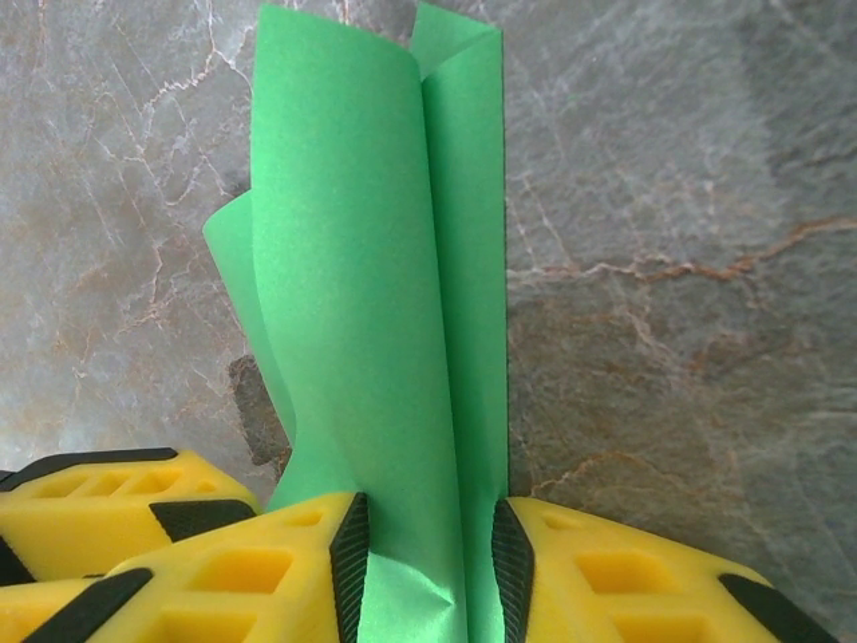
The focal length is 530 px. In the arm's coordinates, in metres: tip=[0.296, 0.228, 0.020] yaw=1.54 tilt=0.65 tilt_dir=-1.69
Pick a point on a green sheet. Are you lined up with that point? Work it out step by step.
Green sheet: at (358, 255)
Where the gripper would land, going straight down: (436, 514)
Gap right in the picture: about -0.005 m
Gap up in the picture: about 0.049 m
Picture right, in the arm's axes = (cos(yaw), sin(yaw)) = (cos(1.54), sin(1.54)) = (0.031, 1.000)
Picture up, in the arm's axes = (-sin(yaw), cos(yaw)) = (-1.000, 0.031)
Move = gap right * picture right + gap up * picture up = -0.005 * (0.031, 1.000) + 0.049 * (-1.000, 0.031) = (-0.049, -0.003) m
Target = tip + move = (0.296, 0.228) + (-0.049, -0.003) = (0.247, 0.225) m
Distance to move = sqrt((-0.049)^2 + (-0.003)^2) = 0.049 m
Lined up (within 0.02 m)? 0.049 >= 0.02, so no
